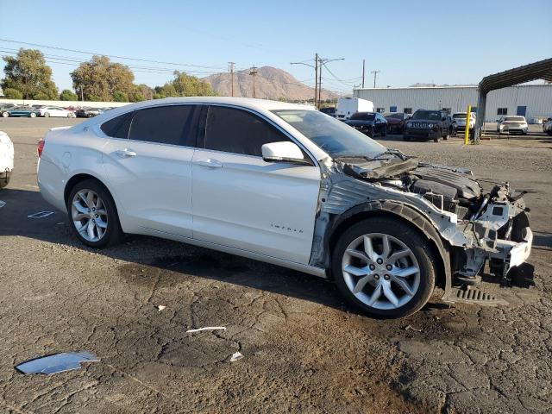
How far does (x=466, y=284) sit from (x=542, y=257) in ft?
7.05

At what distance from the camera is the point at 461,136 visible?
30328mm

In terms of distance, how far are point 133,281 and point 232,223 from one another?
109cm

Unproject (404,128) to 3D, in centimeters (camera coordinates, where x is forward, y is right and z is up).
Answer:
(2438, 685, 420)

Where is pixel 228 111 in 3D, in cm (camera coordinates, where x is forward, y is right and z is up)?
(433, -44, 90)

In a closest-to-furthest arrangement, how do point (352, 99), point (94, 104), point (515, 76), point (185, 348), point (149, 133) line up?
point (185, 348) < point (149, 133) < point (515, 76) < point (352, 99) < point (94, 104)

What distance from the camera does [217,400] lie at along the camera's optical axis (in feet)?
8.44

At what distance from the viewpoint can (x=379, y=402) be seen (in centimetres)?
259

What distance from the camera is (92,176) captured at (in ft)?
16.5

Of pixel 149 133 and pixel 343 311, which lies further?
pixel 149 133

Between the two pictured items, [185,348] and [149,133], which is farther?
[149,133]

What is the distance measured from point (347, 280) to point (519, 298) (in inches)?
63.9

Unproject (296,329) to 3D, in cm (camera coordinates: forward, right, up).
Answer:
(339, 15, -91)

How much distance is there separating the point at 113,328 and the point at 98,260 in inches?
63.4

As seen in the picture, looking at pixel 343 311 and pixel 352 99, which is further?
pixel 352 99

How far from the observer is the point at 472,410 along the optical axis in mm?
2508

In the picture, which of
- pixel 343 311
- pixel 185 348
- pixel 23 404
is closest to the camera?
pixel 23 404

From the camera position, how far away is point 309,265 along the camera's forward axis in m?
3.82

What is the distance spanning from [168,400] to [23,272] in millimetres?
2670

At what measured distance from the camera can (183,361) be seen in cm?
296

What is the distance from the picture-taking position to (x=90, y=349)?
3086 millimetres

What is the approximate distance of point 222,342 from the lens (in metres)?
3.19

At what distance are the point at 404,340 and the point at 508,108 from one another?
63.4 meters
